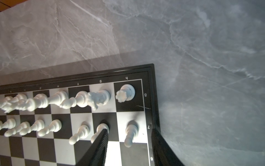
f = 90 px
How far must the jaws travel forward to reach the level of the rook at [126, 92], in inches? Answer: 0.4 in.
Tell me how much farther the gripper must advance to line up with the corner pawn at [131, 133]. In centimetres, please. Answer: Close to 0.6 cm.
